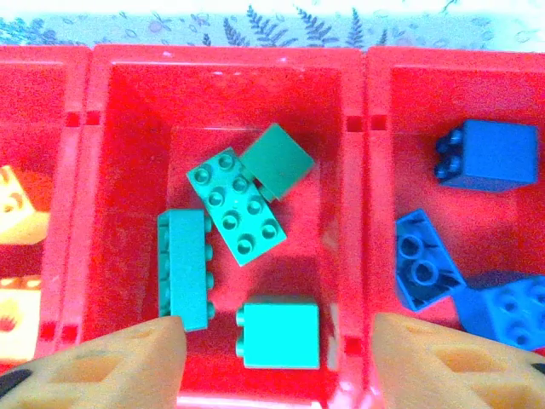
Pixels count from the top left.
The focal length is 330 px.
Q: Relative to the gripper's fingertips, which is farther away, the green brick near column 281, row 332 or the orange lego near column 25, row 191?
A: orange lego
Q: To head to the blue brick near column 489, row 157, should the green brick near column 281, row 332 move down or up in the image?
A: up
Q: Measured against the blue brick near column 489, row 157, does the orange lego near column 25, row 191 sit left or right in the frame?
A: left
